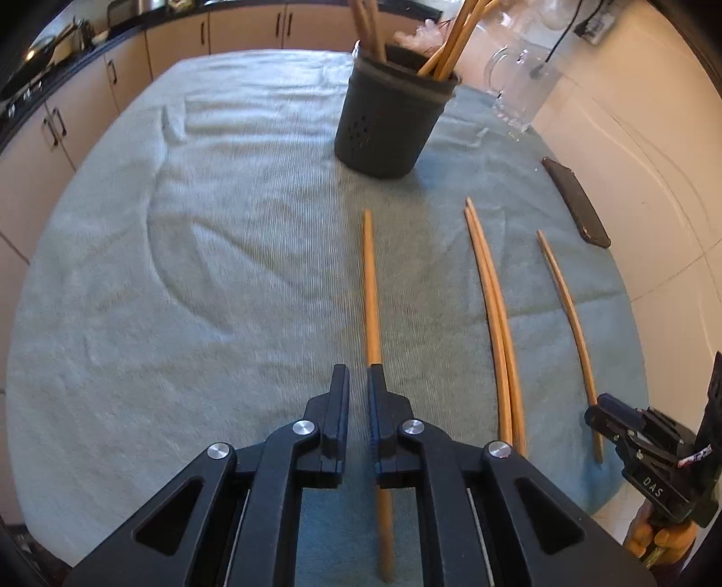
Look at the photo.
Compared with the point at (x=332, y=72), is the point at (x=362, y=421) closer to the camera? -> Yep
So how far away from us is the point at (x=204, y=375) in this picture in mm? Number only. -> 129
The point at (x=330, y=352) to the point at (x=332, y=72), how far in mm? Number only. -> 394
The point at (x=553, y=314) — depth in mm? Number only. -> 201
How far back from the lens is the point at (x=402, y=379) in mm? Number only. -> 153
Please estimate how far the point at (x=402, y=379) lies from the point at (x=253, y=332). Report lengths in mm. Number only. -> 88
